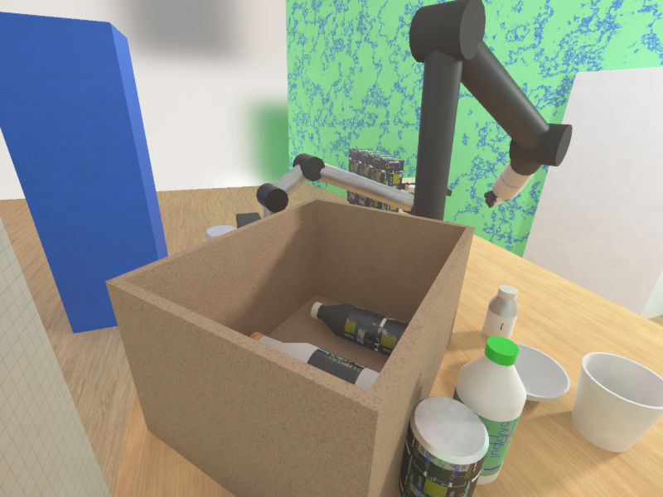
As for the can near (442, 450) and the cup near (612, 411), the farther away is the cup.
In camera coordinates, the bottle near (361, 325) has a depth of 21.7 in.
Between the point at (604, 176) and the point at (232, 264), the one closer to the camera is the point at (232, 264).
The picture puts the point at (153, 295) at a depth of 12.5 in.
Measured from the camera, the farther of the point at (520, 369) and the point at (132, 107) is the point at (132, 107).
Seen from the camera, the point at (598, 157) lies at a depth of 80.2 in.
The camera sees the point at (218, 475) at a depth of 14.3 in.
